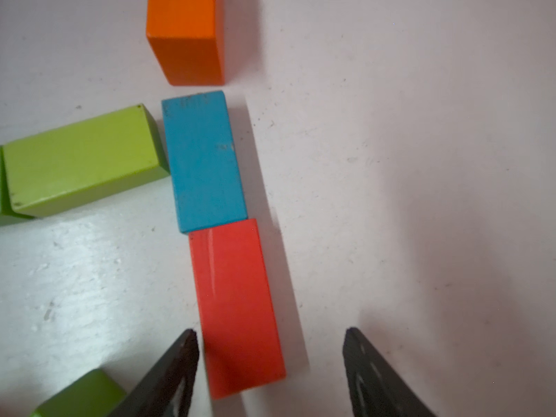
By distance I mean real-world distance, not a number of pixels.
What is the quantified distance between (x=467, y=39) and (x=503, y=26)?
29 mm

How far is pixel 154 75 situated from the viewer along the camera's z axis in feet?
0.415

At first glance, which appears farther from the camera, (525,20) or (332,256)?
(525,20)

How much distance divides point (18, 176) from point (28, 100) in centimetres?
4.9

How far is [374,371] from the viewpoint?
70 millimetres

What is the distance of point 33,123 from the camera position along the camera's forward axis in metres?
0.116

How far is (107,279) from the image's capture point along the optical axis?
0.345 feet

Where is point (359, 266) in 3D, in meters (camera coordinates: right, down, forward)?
(0.040, 0.027, 0.116)

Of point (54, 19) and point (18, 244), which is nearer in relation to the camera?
point (18, 244)

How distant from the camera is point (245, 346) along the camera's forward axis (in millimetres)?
92

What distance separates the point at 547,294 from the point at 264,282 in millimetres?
145

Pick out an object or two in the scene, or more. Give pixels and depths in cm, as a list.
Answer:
- red block (237, 307): 9.4 cm
- blue block (204, 159): 10.4 cm

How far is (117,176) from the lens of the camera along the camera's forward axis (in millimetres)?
101

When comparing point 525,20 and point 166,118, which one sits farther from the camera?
point 525,20

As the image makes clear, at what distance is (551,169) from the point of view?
0.445 feet

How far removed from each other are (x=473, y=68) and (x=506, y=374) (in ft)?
0.515

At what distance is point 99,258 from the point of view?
107mm

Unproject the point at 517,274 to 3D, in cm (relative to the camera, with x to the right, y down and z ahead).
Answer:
(12.3, 3.1, 12.2)
